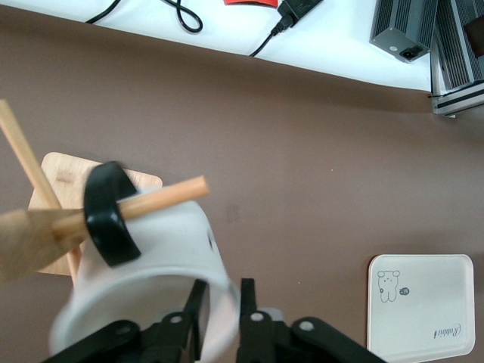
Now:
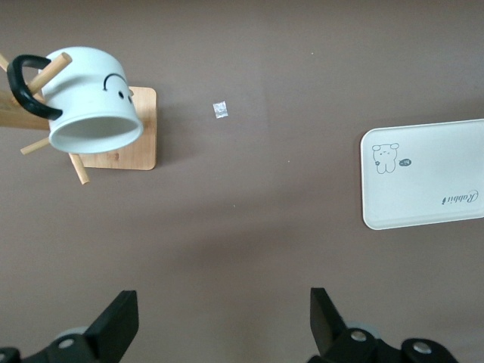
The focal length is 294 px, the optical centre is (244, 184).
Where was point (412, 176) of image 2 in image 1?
[410, 307]
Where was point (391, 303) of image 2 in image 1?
out of view
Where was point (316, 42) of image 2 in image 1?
[336, 160]
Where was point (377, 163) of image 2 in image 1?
[381, 291]
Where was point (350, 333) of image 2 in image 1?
on the gripper
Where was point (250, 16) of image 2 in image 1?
[280, 121]
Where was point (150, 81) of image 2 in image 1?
[157, 166]
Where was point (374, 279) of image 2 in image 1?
out of view
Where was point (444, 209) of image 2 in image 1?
[435, 344]
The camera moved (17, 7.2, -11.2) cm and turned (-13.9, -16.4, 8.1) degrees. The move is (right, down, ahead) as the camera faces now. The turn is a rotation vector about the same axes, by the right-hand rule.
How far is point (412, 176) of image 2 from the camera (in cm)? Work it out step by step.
In image 1: (410, 307)
Lens distortion: small
Corrected for the turn = (410, 307) rotated by (13.9, 16.4, -8.1) degrees = (543, 214)
Disparity in x = 543 - 412 = 131 px
Pixels from centre = 543 - 244 = 299 px
Depth = (focal length · move right - pixels from centre · move ahead) / disparity = (294 · 17 - 299 · (-11.2)) / 131 = (4998 - (-3348.8)) / 131 = 8346.8 / 131 = 63.7 cm
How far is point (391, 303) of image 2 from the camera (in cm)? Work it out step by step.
In image 1: out of view, so can't triangulate
Depth by eye ≈ 67.4 cm
